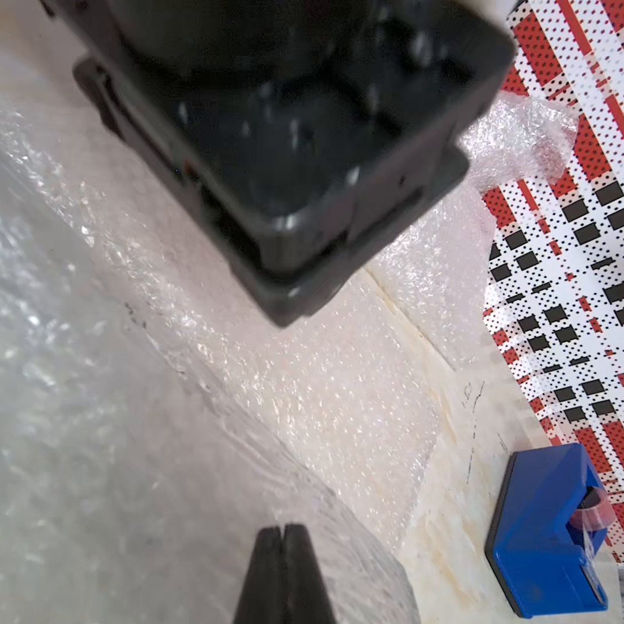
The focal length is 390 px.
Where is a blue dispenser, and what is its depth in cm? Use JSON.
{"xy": [541, 566], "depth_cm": 29.8}
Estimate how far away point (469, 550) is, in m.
0.318
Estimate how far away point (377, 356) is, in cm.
32.0
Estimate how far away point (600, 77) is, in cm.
40.4
